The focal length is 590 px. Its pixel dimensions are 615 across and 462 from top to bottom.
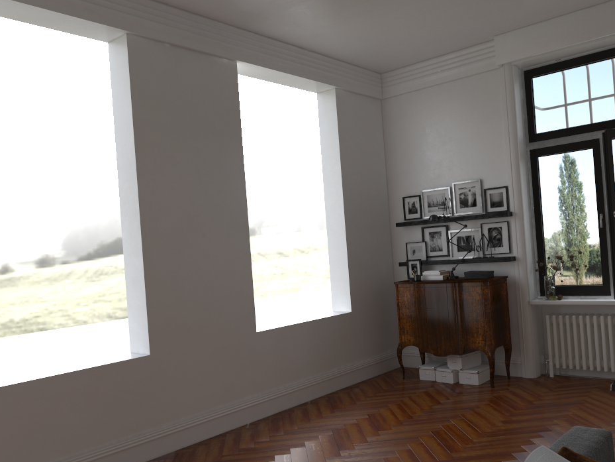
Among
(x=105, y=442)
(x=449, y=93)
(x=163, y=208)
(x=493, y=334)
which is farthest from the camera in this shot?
(x=449, y=93)

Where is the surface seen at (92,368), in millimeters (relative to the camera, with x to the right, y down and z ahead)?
(-1703, 1090, 4616)

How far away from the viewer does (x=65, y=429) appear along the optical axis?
441cm

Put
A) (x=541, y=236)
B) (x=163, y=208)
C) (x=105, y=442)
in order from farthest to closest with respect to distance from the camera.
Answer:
(x=541, y=236), (x=163, y=208), (x=105, y=442)

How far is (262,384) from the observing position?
19.7ft

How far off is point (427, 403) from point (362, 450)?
4.89 feet

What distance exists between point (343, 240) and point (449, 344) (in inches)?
69.4

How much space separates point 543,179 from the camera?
695 cm

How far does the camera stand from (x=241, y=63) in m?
6.16

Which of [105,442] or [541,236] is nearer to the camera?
[105,442]

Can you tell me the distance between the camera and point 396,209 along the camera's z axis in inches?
313

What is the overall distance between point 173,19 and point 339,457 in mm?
4110

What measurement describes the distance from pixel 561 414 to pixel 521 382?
1.27 m

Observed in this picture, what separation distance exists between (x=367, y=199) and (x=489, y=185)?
153 cm

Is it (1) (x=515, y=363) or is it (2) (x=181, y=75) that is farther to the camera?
(1) (x=515, y=363)

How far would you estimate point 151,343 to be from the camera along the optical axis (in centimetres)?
504

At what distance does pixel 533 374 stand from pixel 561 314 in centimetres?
77

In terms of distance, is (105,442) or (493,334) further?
(493,334)

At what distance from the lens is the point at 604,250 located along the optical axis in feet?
21.4

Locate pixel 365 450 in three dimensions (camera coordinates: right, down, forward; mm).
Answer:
(474, 1804, 4773)

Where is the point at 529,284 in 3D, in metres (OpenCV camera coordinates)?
(2.58, 0.63, 6.81)

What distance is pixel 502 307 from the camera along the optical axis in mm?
6734

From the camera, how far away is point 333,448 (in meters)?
4.88
